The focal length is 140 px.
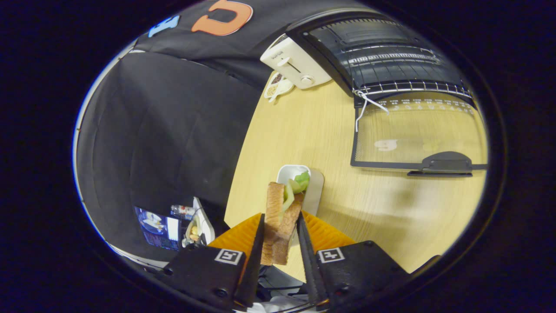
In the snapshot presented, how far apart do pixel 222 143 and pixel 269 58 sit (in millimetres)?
634

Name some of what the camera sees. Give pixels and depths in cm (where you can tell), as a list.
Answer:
- toasted sandwich (279,217): 12.5 cm
- white toaster (296,65): 22.5 cm
- black toaster oven (382,52)

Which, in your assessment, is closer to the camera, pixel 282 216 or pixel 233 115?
pixel 282 216

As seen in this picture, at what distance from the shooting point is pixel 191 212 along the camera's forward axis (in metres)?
0.66

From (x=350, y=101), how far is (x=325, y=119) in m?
0.07

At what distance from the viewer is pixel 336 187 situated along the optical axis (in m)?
0.20

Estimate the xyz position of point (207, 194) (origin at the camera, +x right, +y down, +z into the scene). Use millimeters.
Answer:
(-465, 237, 791)

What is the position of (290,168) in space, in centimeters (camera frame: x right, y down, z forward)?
(1.5, 1.3, 24.0)

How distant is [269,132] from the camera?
0.38 m

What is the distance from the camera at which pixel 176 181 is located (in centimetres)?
65.4

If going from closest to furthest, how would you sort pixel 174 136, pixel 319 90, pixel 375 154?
pixel 375 154 < pixel 319 90 < pixel 174 136

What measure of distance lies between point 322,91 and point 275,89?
6.79 inches

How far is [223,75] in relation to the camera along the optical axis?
0.60m

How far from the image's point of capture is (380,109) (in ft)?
0.57

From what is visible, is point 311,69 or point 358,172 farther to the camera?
point 311,69

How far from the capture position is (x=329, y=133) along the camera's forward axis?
24.2 cm

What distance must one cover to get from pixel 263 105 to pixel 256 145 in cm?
19.9

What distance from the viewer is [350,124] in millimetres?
221
